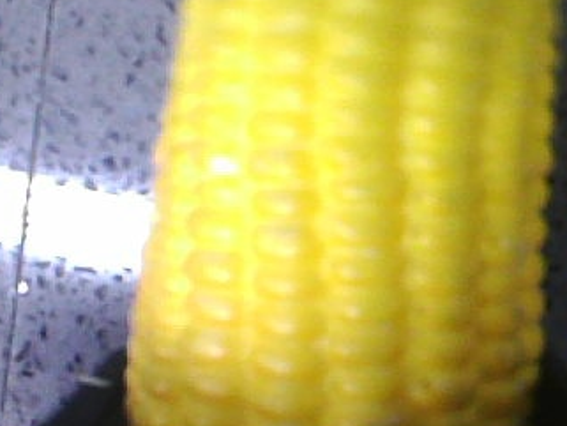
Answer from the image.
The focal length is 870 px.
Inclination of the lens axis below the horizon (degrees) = 78
